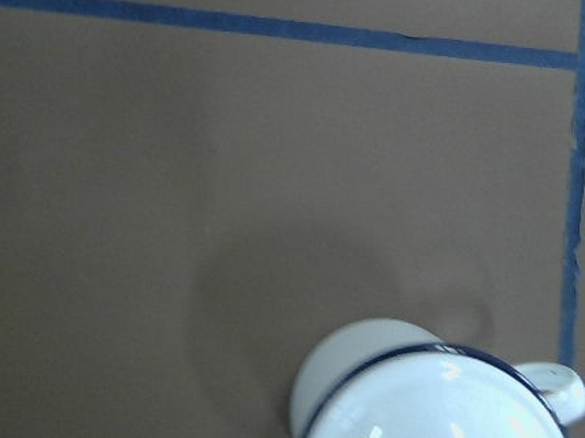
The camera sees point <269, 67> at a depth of 13.1 inches.
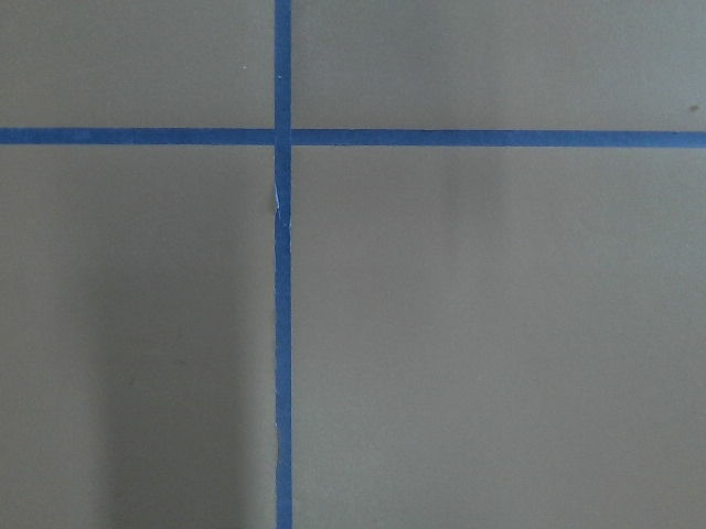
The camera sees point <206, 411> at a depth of 12.5 inches.
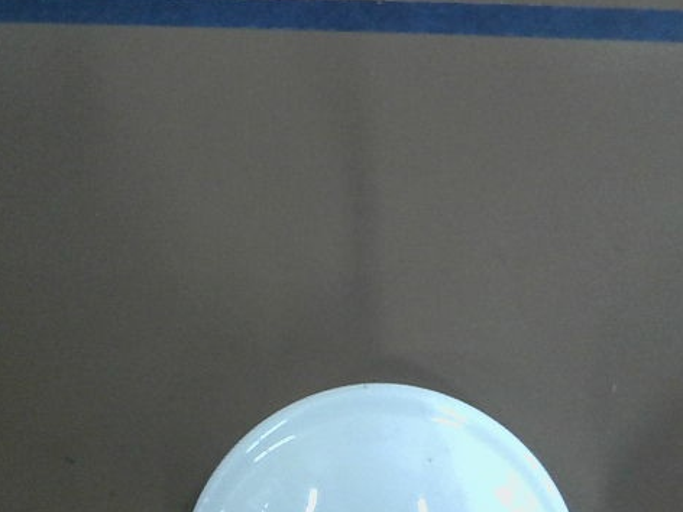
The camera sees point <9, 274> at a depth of 7.9 inches.
